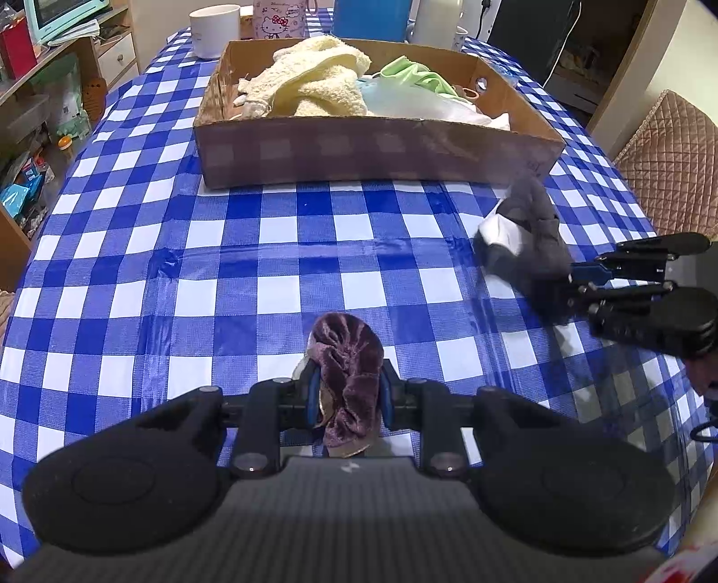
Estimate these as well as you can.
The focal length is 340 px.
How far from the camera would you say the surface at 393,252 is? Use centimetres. 24.2 centimetres
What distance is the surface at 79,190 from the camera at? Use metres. 0.243 metres
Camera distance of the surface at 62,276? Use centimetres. 19.5 centimetres
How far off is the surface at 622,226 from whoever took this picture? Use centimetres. 31.8 centimetres
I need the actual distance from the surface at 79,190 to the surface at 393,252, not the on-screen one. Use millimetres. 309 millimetres
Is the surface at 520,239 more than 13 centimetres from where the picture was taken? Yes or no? yes
